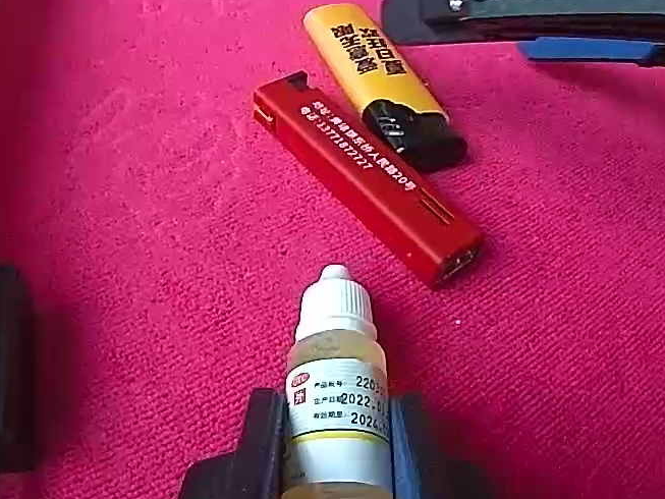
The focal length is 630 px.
Query: If the small dropper bottle seen at 337,462 and the red lighter swapped places, would the small dropper bottle seen at 337,462 end up closer to the camera than it is now?
Result: no
Query: If this scene were split into depth-ordered layers for compositing, would the layer for the red lighter sit below the layer for the small dropper bottle seen at 337,462?
Result: yes
